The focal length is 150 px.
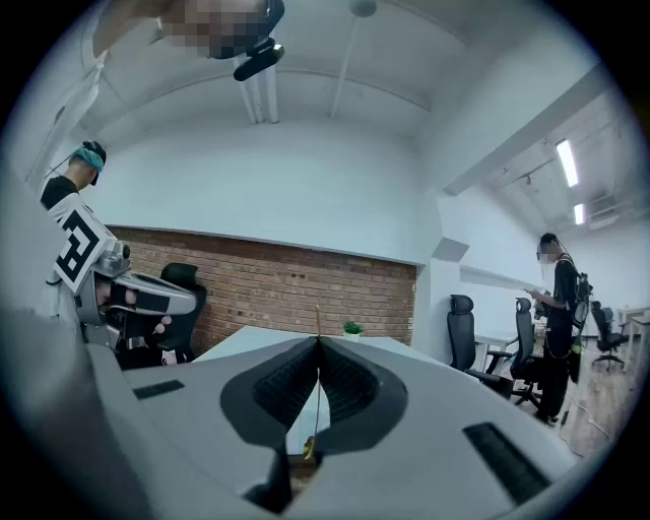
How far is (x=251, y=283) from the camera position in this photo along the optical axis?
1121 mm

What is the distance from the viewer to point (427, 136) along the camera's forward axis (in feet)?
4.25

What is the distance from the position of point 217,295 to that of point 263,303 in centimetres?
38.3

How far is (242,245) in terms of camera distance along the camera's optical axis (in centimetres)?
116.2

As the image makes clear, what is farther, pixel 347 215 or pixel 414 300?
pixel 414 300

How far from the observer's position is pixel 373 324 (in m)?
1.20

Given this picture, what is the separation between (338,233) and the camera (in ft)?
3.79

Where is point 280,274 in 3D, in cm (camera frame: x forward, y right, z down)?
(116.8, -33.3, 11.0)

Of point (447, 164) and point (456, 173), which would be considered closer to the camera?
point (456, 173)

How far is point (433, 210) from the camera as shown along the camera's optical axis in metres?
1.19

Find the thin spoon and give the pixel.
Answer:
[310,446]

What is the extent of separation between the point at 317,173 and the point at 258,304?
1190mm

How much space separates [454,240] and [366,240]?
790 mm

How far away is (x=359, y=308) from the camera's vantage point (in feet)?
3.97

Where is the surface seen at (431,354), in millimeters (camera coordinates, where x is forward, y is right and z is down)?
(1022, 911, 800)

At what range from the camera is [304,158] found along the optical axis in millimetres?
1242

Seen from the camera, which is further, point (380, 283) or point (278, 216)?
point (380, 283)

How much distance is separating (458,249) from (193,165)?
2.62 meters
